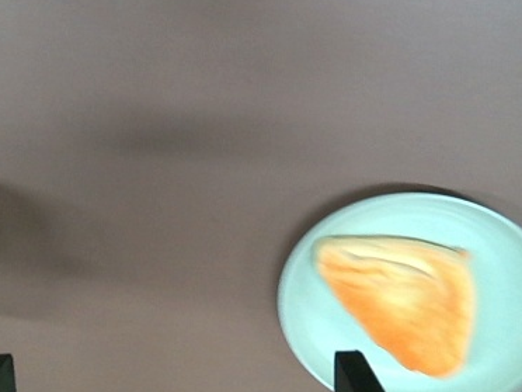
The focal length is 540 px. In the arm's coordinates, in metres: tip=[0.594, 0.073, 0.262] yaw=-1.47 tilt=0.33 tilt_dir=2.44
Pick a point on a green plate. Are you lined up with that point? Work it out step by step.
Green plate: pixel (521, 301)
Spot straight below the gripper: (286, 110)
Gap right in the image ≈ 0.178 m
Gap up in the image ≈ -0.136 m
Image right, in the arm's axes = (cos(yaw), sin(yaw)) = (cos(-1.47), sin(-1.47)) = (0.101, -0.995)
Image up, in the arm's axes = (-sin(yaw), cos(yaw)) = (0.995, 0.101)
Move = gap right × image right + gap up × image up = 0.178 × (0.101, -0.995) + (-0.136) × (0.995, 0.101) = (-0.117, -0.191) m
Goal = tip + move = (0.594, 0.073) + (-0.117, -0.191) = (0.477, -0.118) m
Length of the move = √((-0.117)² + (-0.191)²) = 0.224 m
Lined up (within 0.02 m)? 0.224 ≥ 0.02, so no
